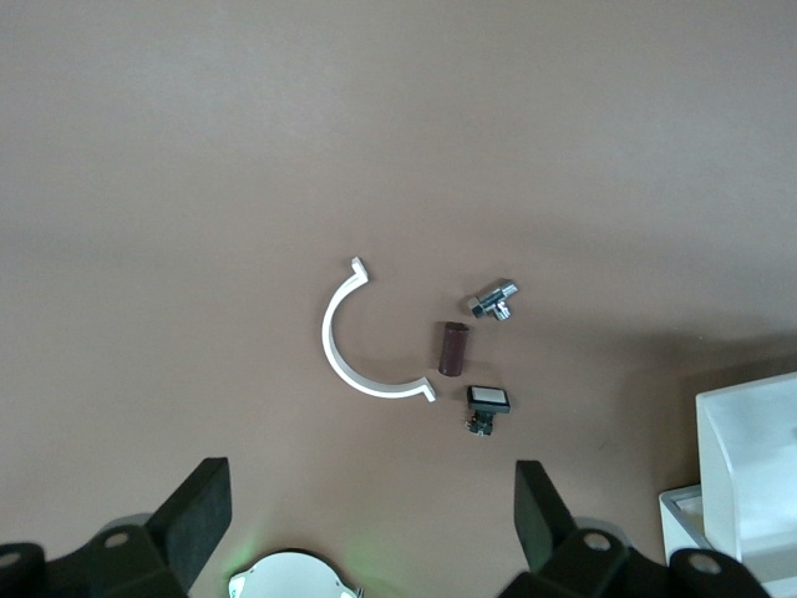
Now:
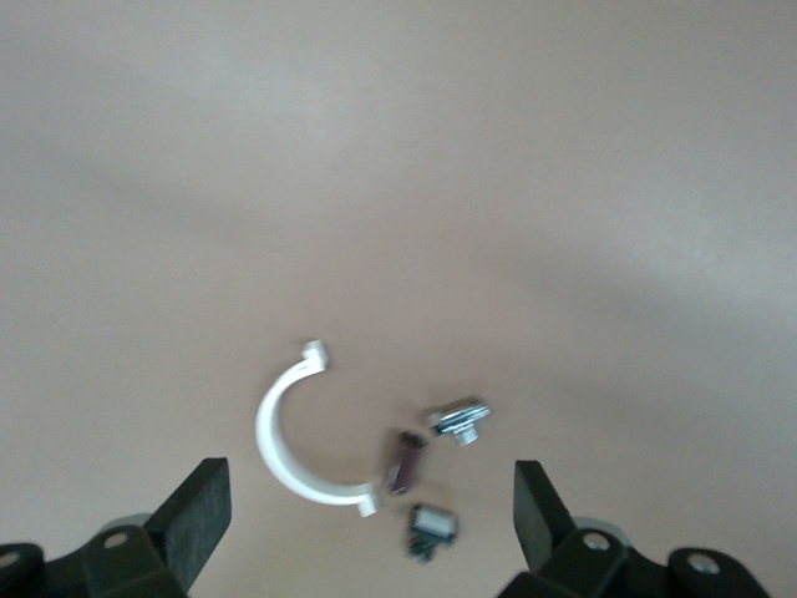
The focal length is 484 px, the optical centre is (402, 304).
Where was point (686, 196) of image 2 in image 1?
[651, 61]
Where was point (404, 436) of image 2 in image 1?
[447, 326]
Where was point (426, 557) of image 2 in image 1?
[486, 430]
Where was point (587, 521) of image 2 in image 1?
[617, 366]
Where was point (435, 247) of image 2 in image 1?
[444, 151]
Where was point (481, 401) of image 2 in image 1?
[508, 281]
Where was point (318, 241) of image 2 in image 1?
[342, 167]
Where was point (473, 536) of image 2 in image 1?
[524, 404]
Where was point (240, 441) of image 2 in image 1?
[307, 363]
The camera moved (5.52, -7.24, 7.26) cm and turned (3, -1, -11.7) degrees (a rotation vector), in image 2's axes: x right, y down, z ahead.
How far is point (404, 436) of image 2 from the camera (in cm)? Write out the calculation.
In image 1: (447, 326)
Lens distortion: small
Without the rotation = (447, 326) rotated by (-3, 1, 11.7) degrees = (448, 361)
Shift in y = 361 - 436 = -75 px
Pixels from centre = 361 - 304 = 57 px
Depth = (focal length · move down - pixels from centre · move ahead) / shift = (484 · (-7.24) - 57 · 7.26) / (-75) = (-3504.16 - 413.82) / (-75) = -3917.98 / (-75) = 52.2 cm
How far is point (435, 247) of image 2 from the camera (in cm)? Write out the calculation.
In image 1: (444, 151)
Lens distortion: small
Without the rotation = (444, 151) rotated by (-3, 1, 11.7) degrees = (479, 190)
Shift in y = 190 - 247 = -57 px
Pixels from centre = 190 - 304 = -114 px
Depth = (focal length · move down - pixels from centre · move ahead) / shift = (484 · (-7.24) - (-114) · 7.26) / (-57) = (-3504.16 - (-827.64)) / (-57) = -2676.52 / (-57) = 47.0 cm
